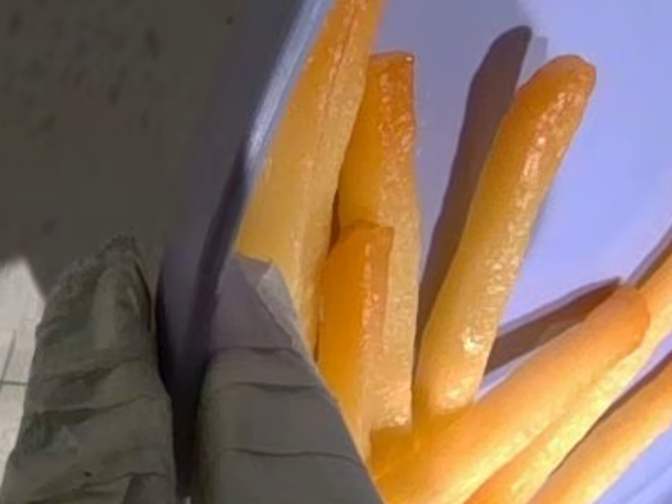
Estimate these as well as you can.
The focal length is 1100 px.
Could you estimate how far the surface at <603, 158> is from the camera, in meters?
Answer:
0.196 m
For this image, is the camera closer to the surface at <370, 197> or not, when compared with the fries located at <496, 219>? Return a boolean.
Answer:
true
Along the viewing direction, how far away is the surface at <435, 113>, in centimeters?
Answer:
16.5 cm
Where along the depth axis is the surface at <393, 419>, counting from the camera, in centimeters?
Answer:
16.6 cm
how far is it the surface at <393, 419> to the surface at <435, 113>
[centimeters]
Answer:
4.4 cm
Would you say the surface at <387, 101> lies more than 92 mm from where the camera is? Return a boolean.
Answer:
true
